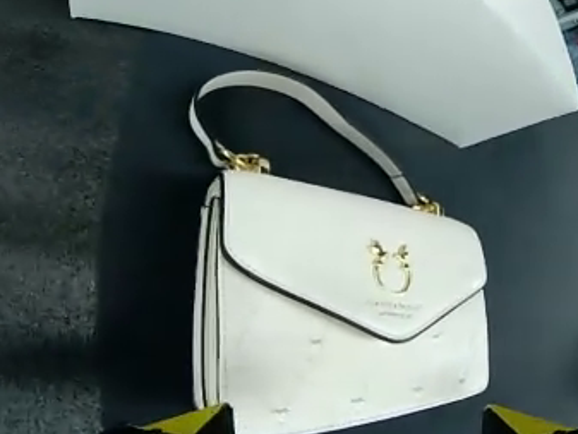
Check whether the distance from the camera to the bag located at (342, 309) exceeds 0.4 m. No.
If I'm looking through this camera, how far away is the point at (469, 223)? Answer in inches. 13.2 in.
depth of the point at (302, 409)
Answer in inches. 6.2 in.
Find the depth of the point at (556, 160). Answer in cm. 48.8 cm.
